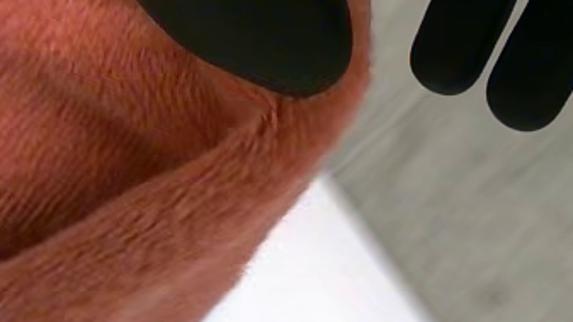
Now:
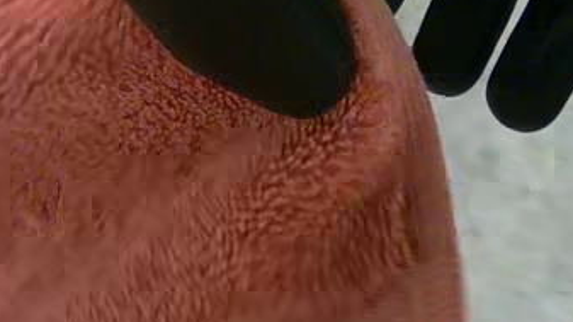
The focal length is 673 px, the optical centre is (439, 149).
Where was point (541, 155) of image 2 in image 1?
out of view
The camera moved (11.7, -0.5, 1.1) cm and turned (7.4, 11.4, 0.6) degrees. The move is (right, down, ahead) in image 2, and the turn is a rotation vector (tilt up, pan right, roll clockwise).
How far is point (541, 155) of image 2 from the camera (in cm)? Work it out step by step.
Match in image 1: out of view, so can't triangulate
Depth by eye ≈ 60.8 cm
